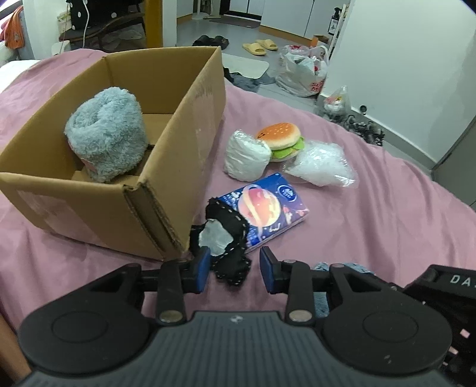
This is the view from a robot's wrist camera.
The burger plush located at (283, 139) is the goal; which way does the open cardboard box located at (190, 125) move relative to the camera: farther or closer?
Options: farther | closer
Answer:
farther
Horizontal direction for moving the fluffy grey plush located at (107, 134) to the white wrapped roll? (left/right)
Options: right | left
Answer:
right
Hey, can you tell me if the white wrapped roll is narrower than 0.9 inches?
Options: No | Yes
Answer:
No
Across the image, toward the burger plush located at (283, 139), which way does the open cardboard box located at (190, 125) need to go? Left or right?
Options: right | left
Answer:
right
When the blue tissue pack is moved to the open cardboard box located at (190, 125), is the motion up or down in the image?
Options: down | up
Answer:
up
